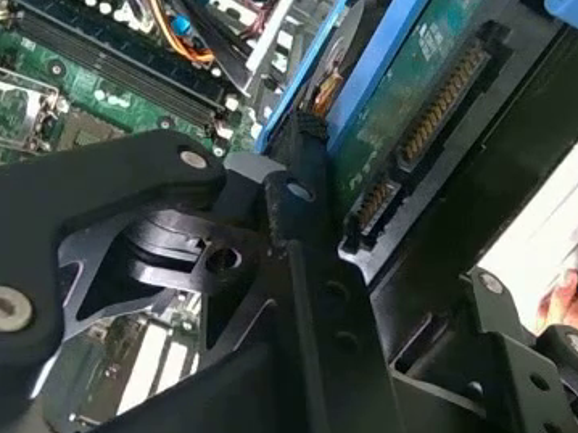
What depth would a depth sensor at the camera report for the spot at pixel 137,76?
A: 396 millimeters
B: 708 millimeters
A
Estimate the camera's range to the spot at pixel 37,255.
A: 46 millimeters
B: 27 millimeters
C: 16 millimeters
D: 76 millimeters
D
How far from the spot at pixel 123,237 is the spot at pixel 137,76?
A: 78 millimeters
B: 124 millimeters
C: 196 millimeters
D: 312 millimeters
D
For the spot at pixel 176,102 and the spot at pixel 456,396, how much farther from the camera is the first?
A: 312 millimeters
B: 205 millimeters
A
How far do you reckon the spot at pixel 206,65 is from the spot at pixel 189,404?
A: 119 millimeters
B: 200 millimeters
C: 336 millimeters
C
Depth reading at the spot at pixel 189,404?
A: 71 millimeters
B: 35 millimeters
C: 17 millimeters
A
Of the two, the spot at pixel 206,65 and the spot at pixel 123,237, which one is farther back?
A: the spot at pixel 206,65
B: the spot at pixel 123,237
A
